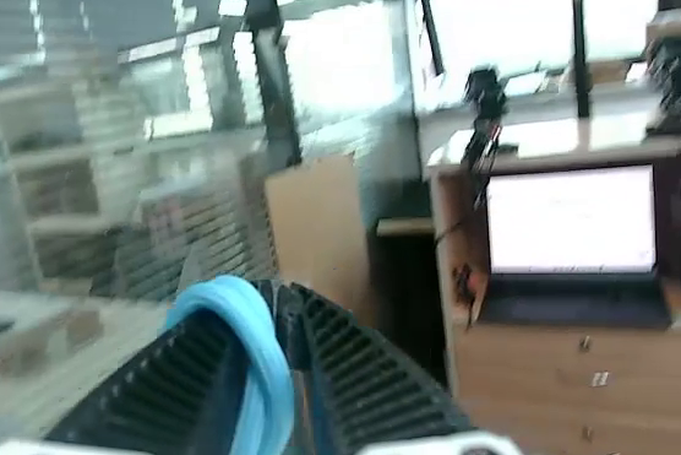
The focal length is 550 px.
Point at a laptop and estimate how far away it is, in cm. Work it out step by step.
Pixel: (568, 223)
Opposite edges: (575, 171), (575, 324)
Apparent size = 324 - 171 = 153 px
Actual size ≈ 39.2 cm
Distance from the camera = focal length × actual size / apparent size = 550 × 39.2 / 153 = 140.9 cm
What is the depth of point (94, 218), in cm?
91.9
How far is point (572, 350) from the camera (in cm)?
129.1
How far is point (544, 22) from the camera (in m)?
2.306
